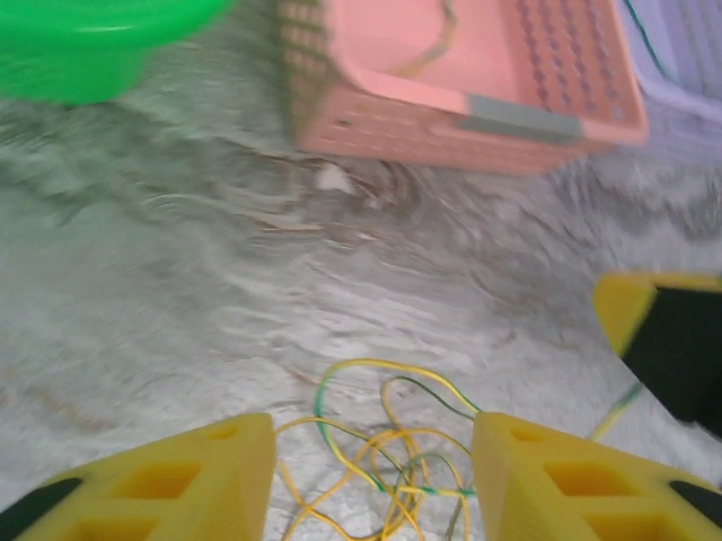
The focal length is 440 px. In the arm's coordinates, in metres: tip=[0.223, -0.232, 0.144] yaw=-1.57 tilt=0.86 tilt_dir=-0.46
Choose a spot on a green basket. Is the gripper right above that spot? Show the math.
Green basket: at (69, 51)
Spot straight below the gripper: (243, 421)
Error right in the picture ≈ -0.076 m
Error up in the picture ≈ 0.102 m
Picture right, in the arm's axes = (cos(yaw), sin(yaw)) = (cos(-1.57), sin(-1.57)) = (0.001, -1.000)
Picture up, in the arm's axes = (-sin(yaw), cos(yaw)) = (1.000, 0.001)
Move = error right × picture right + error up × picture up = -0.076 × (0.001, -1.000) + 0.102 × (1.000, 0.001) = (0.102, 0.076) m
Goal = tip + move = (0.223, -0.232) + (0.102, 0.076) = (0.325, -0.156) m
Length of the move = √(0.102² + 0.076²) = 0.127 m
Lined up (within 0.02 m)? 0.127 ≥ 0.02, so no
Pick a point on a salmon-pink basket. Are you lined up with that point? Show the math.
Salmon-pink basket: at (530, 90)
Spot straight below the gripper: (243, 421)
Error right in the picture ≈ 0.192 m
Error up in the picture ≈ 0.238 m
Picture right, in the arm's axes = (cos(yaw), sin(yaw)) = (cos(-1.57), sin(-1.57)) = (0.001, -1.000)
Picture up, in the arm's axes = (-sin(yaw), cos(yaw)) = (1.000, 0.001)
Move = error right × picture right + error up × picture up = 0.192 × (0.001, -1.000) + 0.238 × (1.000, 0.001) = (0.238, -0.192) m
Goal = tip + move = (0.223, -0.232) + (0.238, -0.192) = (0.461, -0.424) m
Length of the move = √(0.238² + (-0.192)²) = 0.306 m
Lined up (within 0.02 m)? 0.306 ≥ 0.02, so no
